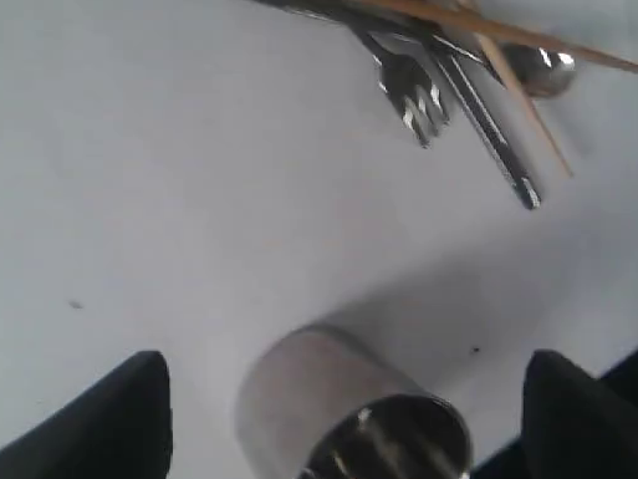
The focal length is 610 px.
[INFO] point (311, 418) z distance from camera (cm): 23.8
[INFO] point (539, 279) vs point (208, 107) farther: point (539, 279)
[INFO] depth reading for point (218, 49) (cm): 26.3
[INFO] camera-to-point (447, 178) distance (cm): 31.9
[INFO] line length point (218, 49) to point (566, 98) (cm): 19.8
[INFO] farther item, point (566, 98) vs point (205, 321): point (566, 98)
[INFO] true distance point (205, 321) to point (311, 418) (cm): 7.4
